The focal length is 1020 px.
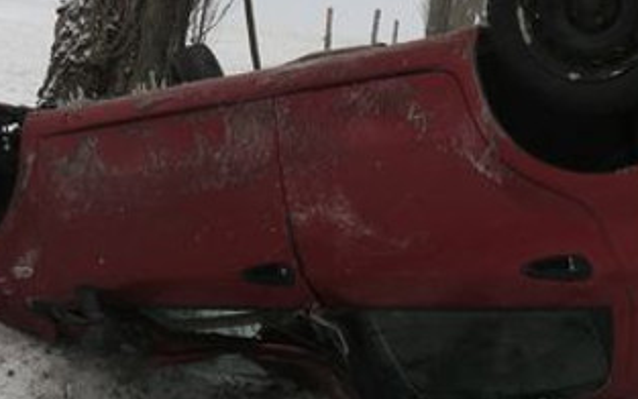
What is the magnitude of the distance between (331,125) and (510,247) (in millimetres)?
606

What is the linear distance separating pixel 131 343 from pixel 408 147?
4.05ft

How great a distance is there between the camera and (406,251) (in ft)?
9.16

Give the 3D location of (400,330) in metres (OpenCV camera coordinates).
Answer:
(0.23, 0.38, 2.91)

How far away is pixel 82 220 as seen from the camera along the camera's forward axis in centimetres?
327

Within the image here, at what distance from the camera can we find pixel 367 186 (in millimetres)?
2796

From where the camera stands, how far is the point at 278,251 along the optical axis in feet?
9.75

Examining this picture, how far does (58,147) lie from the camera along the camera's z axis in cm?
331

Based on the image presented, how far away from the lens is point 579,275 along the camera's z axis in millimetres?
2638

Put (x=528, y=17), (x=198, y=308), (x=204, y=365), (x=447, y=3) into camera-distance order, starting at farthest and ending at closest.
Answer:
(x=447, y=3) → (x=204, y=365) → (x=198, y=308) → (x=528, y=17)

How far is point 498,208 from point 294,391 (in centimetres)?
119

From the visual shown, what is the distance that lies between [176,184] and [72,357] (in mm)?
851

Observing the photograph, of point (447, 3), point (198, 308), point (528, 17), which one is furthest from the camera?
point (447, 3)

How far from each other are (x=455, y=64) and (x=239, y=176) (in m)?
0.72

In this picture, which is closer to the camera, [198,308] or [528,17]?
[528,17]

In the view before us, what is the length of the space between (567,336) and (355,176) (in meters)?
0.73

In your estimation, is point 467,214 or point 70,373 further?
point 70,373

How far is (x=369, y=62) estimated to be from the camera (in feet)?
9.20

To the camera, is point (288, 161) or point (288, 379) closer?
point (288, 161)

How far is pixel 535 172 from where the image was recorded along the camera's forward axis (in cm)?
260

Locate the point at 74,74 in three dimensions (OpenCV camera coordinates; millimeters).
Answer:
(-1503, -775, 6320)

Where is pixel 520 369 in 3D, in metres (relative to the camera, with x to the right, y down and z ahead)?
(0.56, 0.47, 2.81)

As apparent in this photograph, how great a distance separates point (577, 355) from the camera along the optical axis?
275 centimetres
